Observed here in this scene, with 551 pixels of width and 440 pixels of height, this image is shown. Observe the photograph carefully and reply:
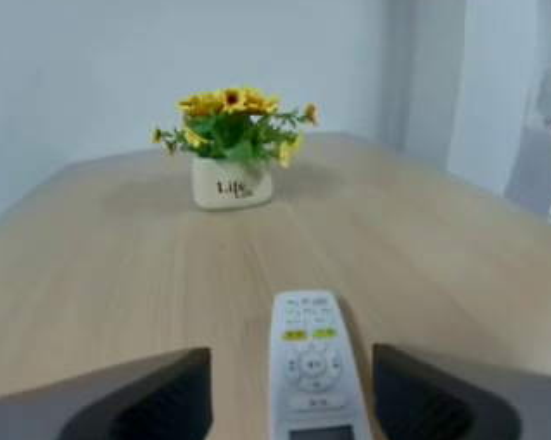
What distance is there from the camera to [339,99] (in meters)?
0.870

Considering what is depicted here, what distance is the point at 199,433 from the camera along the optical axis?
0.074 meters

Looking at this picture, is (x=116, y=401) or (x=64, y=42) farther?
(x=64, y=42)

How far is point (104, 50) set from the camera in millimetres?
611

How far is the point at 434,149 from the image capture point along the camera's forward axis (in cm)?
86.1

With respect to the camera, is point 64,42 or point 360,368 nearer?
point 360,368

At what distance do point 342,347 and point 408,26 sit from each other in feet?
3.728

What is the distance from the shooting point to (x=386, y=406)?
7.6 centimetres

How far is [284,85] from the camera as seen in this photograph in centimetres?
80.5

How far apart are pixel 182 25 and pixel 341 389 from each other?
90.5 centimetres

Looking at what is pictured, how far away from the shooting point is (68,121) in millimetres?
669

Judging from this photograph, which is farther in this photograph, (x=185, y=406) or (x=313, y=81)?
(x=313, y=81)

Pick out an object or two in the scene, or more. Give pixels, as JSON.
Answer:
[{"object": "bench", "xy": [64, 249]}]

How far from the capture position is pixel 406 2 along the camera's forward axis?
74.3 centimetres

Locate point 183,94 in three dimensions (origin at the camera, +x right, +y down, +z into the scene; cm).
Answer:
(-28.5, -39.4, 74.1)

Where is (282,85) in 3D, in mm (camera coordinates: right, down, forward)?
(23, -447, 805)

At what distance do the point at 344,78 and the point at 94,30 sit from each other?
0.826 metres

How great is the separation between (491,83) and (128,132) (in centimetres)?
126.3
